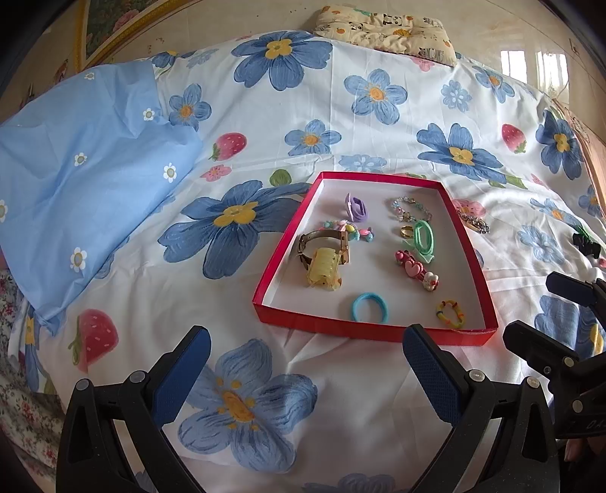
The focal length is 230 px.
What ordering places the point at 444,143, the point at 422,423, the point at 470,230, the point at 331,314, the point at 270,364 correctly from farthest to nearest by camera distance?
the point at 444,143 → the point at 470,230 → the point at 331,314 → the point at 270,364 → the point at 422,423

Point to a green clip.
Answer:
(422, 237)

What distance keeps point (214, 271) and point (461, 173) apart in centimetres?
56.5

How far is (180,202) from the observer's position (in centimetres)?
45.9

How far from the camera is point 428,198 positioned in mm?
338

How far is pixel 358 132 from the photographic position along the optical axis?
0.550 metres

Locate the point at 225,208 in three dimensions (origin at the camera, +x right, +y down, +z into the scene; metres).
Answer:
(-0.154, -0.097, 0.416)

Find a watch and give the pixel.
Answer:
(322,242)

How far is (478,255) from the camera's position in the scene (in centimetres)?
23.8

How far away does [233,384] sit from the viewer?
16.8cm

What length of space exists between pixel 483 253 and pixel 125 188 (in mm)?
660

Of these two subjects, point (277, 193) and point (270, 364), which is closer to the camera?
point (270, 364)

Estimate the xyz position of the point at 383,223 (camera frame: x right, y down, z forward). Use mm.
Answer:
(104, -49, 303)

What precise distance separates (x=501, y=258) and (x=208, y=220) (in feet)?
1.504

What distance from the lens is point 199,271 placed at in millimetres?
298

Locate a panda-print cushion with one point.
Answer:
(386,30)

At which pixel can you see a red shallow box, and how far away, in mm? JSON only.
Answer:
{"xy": [373, 329], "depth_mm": 168}

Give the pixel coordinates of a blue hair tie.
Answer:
(369,307)

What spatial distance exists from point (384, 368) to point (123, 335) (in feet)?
0.984

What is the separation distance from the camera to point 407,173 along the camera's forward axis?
1.470 ft

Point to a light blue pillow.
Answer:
(83, 178)

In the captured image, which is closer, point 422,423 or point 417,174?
point 422,423

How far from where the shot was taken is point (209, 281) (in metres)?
0.280
